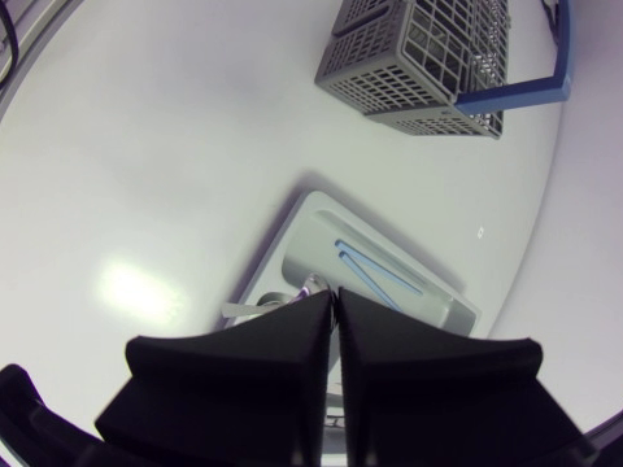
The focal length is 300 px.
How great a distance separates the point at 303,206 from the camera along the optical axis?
246 mm

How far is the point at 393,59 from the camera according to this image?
0.529 ft

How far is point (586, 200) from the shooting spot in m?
0.498

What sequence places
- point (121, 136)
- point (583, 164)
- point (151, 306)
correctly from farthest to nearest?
1. point (583, 164)
2. point (151, 306)
3. point (121, 136)

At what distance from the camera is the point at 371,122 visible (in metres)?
0.296

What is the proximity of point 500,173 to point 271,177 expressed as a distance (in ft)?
1.411

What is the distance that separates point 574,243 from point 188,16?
0.824 meters

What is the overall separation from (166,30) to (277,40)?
0.102m

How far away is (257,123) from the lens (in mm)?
241

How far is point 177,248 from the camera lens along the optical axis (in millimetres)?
233

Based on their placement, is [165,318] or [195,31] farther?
[165,318]

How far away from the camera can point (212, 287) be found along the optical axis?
10.02 inches

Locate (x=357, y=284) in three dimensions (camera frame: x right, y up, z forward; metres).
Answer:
(0.052, -0.059, 0.334)

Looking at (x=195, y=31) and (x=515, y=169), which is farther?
(x=515, y=169)

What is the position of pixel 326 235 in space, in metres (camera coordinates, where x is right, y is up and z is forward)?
(0.015, -0.002, 0.298)

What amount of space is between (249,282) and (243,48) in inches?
8.01

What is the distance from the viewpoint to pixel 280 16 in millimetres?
222

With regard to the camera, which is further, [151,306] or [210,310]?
[210,310]

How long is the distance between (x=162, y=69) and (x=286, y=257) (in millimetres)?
204

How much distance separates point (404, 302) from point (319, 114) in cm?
27.0

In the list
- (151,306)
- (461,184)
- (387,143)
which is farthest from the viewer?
(461,184)

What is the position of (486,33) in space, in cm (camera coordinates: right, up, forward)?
(15.7, 18.5, 18.9)

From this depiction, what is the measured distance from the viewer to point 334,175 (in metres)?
0.289
